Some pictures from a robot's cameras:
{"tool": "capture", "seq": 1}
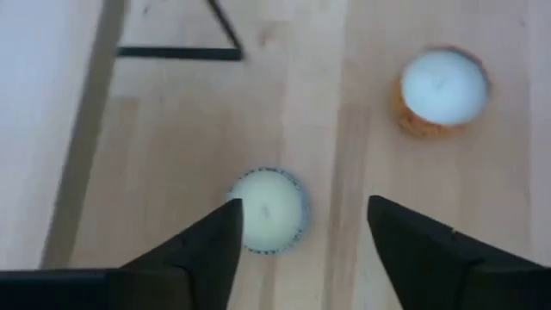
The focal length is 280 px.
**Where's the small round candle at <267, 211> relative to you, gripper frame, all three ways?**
Move 18 mm to the left, 47 mm down and 75 mm forward.

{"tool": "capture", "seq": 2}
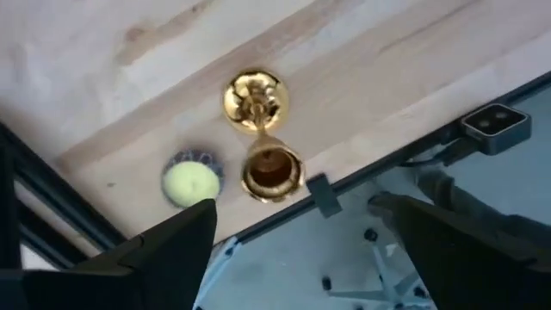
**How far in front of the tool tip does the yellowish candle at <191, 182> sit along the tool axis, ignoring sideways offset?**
153 mm from the fingertips.

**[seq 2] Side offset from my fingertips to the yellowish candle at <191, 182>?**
Just about 96 mm to the left.

